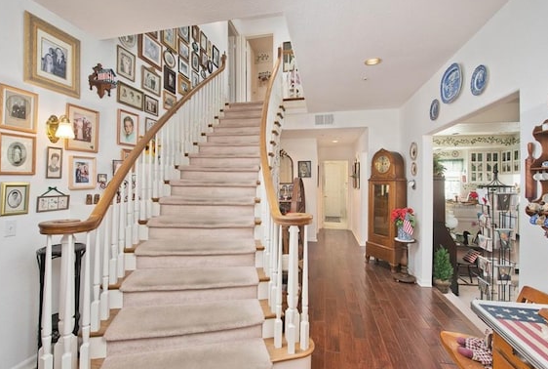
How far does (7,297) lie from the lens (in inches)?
69.1

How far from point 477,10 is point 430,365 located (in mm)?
2694

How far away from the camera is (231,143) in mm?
3903

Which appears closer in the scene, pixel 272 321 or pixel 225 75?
pixel 272 321

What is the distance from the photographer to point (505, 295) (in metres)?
2.71

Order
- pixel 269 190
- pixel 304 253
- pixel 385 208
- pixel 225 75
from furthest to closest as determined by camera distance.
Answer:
1. pixel 225 75
2. pixel 385 208
3. pixel 269 190
4. pixel 304 253

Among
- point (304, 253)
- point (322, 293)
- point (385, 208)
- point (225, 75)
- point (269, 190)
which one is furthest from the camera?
point (225, 75)

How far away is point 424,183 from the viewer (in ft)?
12.1

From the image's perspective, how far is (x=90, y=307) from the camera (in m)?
1.75

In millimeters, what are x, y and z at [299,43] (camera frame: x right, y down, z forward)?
(246, -1365, 2615)

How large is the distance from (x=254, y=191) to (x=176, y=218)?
91 cm

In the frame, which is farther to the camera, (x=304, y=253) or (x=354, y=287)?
(x=354, y=287)

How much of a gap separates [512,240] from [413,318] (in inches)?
47.7

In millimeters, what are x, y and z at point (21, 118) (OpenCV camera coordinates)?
(-1791, -466, 1841)

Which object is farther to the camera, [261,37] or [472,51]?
[261,37]

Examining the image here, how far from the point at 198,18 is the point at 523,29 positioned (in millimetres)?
2347

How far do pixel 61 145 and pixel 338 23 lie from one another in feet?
8.24

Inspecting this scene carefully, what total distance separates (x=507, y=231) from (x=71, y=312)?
11.9 feet

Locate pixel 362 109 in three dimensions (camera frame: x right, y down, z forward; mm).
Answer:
(1588, -1345, 4892)

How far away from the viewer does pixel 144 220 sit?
260 centimetres

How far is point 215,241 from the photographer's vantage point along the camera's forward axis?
2.53 m

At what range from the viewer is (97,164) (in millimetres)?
2470

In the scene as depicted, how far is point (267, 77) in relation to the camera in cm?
725
